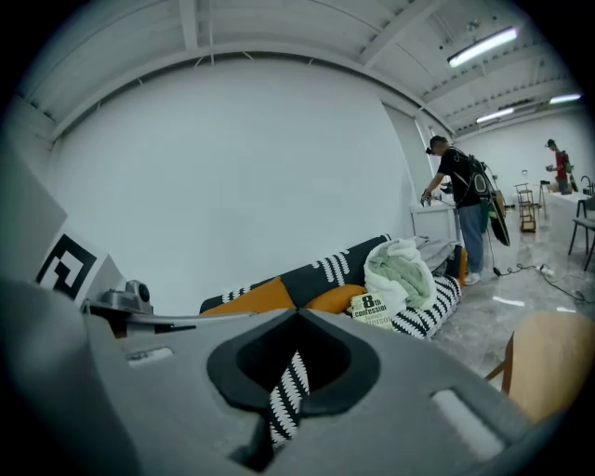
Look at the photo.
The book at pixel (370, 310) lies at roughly 60.9 centimetres from the camera.
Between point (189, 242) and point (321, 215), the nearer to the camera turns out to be point (189, 242).
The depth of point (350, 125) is 106.4 centimetres.
